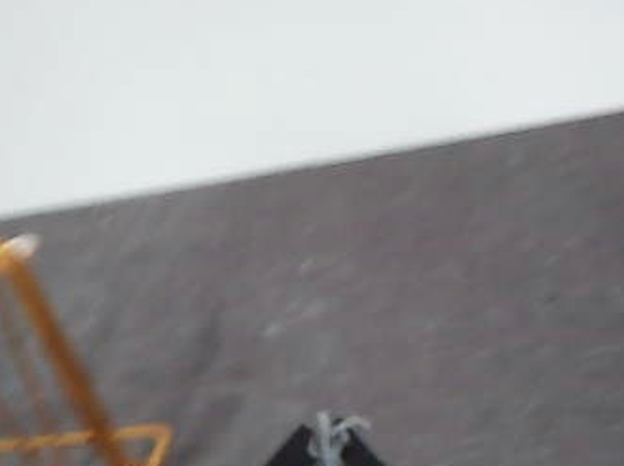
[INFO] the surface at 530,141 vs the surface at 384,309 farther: surface at 530,141
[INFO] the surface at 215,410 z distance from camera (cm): 51.5
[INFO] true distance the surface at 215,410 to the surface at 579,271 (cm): 25.0
